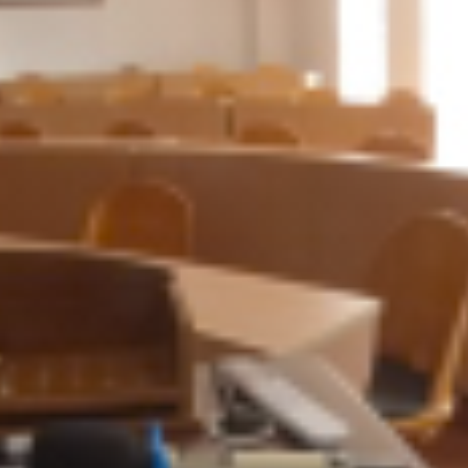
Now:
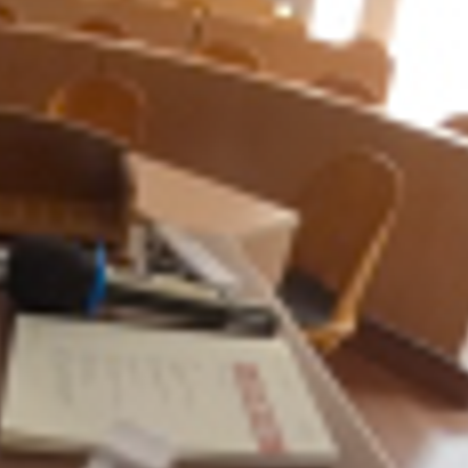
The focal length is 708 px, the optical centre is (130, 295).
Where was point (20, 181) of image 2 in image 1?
[42, 335]
